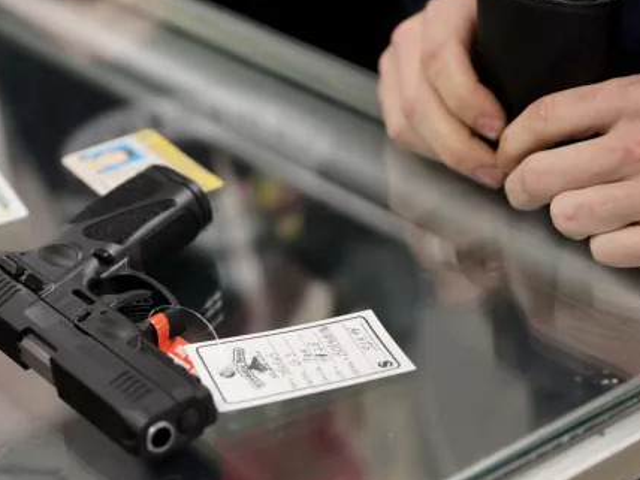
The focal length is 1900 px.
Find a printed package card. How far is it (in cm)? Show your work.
Position in the image: (298, 359)
Endpoints: (199, 374), (397, 347)
Span in the image = √((397 - 199)² + (374 - 347)²) = 200 px
Actual span ≈ 10.5 cm
Distance = focal length × actual span / span in the image = 1900 × 10.5 / 200 = 99.8 cm
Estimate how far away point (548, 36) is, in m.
1.055
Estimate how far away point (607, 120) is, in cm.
105.7
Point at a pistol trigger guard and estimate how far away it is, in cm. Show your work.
Position in the image: (133, 295)
Endpoints: (96, 289), (177, 302)
Span in the image = √((177 - 96)² + (302 - 289)²) = 82 px
Actual span ≈ 4.4 cm
Distance = focal length × actual span / span in the image = 1900 × 4.4 / 82 = 102.0 cm
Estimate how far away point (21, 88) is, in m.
1.294
